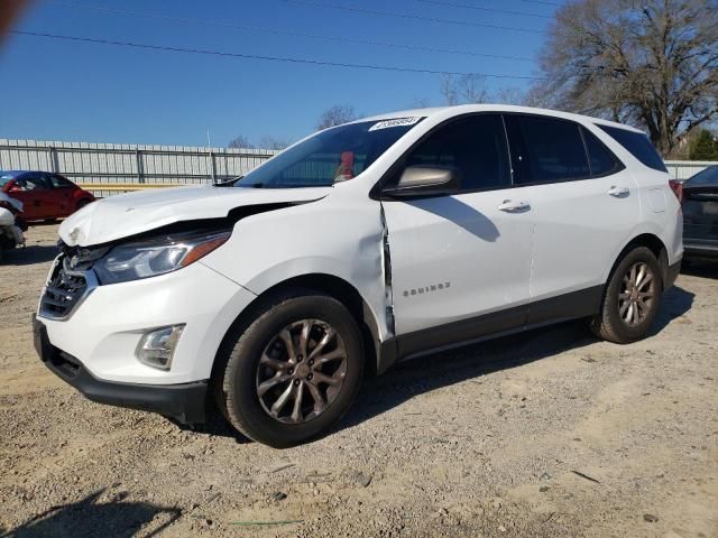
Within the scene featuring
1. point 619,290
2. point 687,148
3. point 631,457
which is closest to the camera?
point 631,457

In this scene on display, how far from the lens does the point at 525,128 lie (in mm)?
4199

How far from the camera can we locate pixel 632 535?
2.40 metres

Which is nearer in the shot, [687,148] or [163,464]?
[163,464]

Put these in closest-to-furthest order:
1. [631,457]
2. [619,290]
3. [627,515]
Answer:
1. [627,515]
2. [631,457]
3. [619,290]

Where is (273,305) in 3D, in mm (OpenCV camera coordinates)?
(-424, 180, 2975)

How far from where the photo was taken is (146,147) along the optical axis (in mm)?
25938

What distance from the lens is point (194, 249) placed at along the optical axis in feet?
9.21

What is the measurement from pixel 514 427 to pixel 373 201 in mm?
1496

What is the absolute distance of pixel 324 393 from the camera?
3219mm

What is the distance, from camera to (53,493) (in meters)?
2.71

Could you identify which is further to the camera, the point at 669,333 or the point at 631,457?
the point at 669,333

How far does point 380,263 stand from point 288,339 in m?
0.67

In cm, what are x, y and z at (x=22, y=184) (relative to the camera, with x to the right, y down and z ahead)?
(-840, -212, 1505)

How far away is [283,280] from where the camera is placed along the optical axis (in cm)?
297

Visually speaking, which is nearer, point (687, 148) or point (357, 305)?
point (357, 305)

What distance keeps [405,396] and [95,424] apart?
184 centimetres

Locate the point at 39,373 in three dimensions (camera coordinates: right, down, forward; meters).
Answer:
(-2.20, 0.72, 4.16)

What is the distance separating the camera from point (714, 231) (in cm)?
716

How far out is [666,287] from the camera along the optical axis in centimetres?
516

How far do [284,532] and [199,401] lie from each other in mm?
744

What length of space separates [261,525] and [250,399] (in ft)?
2.07

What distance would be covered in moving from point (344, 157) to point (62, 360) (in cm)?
197
